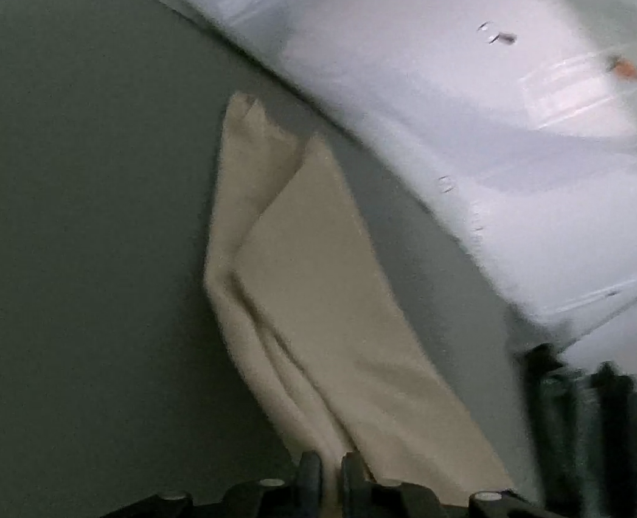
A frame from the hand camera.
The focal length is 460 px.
- From this vantage point, how far off is the grey table seen at (17, 253), in cm? If something is missing from the image, reply N/A.
- around 23.6 centimetres
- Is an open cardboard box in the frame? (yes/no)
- no
- Report the depth value at pixel (177, 433). [cm]
- around 24.9 centimetres
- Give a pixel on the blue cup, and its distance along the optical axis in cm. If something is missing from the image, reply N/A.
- N/A
- Checking: how far is pixel (347, 124) from my camera right now, in cm?
- around 67.6 centimetres
